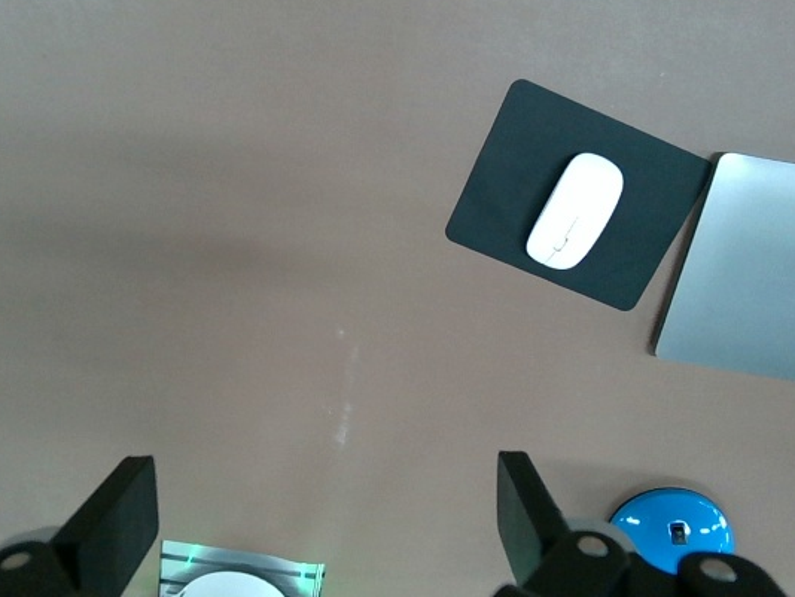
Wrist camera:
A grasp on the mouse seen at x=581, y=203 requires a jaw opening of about 5.7 cm.
